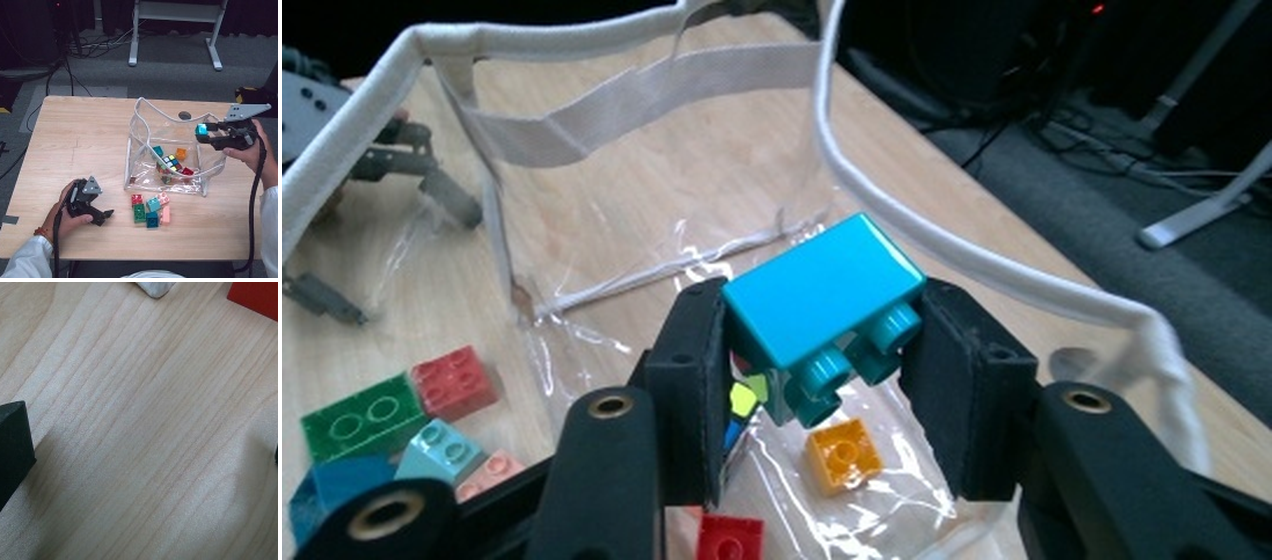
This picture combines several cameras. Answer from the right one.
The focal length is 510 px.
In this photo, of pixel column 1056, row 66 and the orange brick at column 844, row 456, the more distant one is pixel column 1056, row 66.
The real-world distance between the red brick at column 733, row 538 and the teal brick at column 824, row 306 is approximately 21.0 centimetres.
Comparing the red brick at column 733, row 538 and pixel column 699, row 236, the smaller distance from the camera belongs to the red brick at column 733, row 538.
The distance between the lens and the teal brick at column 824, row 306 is 7.7 centimetres.
